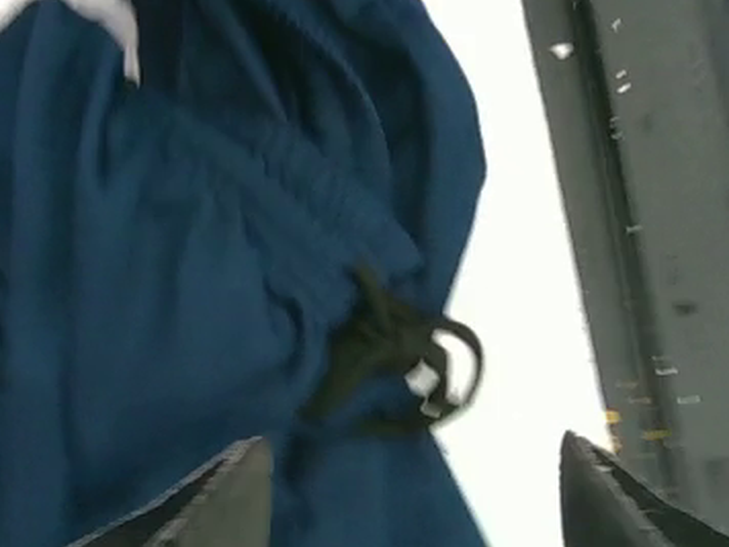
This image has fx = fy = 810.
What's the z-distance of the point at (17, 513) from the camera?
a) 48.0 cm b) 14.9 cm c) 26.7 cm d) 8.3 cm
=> c
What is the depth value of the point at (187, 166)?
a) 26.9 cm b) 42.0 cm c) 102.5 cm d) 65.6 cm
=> a
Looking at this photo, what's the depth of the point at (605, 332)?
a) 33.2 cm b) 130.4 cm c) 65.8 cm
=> a
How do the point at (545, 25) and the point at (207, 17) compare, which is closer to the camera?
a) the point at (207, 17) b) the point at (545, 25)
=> a
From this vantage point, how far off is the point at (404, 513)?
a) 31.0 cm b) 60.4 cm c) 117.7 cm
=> a
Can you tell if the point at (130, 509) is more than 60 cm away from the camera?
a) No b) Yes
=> a
